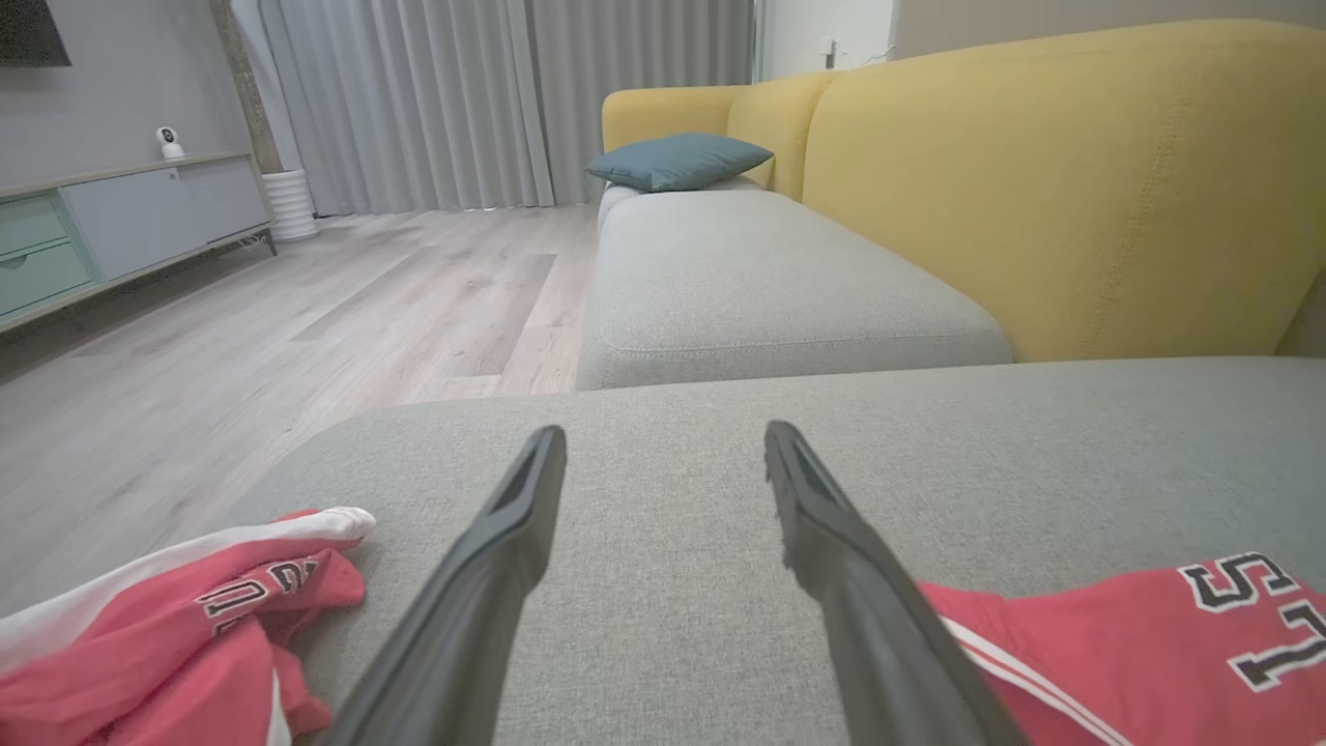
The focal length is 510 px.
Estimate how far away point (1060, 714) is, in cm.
16.3
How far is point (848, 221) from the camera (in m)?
1.209
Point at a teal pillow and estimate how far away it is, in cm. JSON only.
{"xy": [684, 162], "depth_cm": 159.5}
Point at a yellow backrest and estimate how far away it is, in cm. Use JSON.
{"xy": [1084, 169], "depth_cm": 56.7}
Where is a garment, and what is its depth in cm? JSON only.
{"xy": [145, 661], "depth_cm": 15.6}
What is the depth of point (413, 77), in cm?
316.0
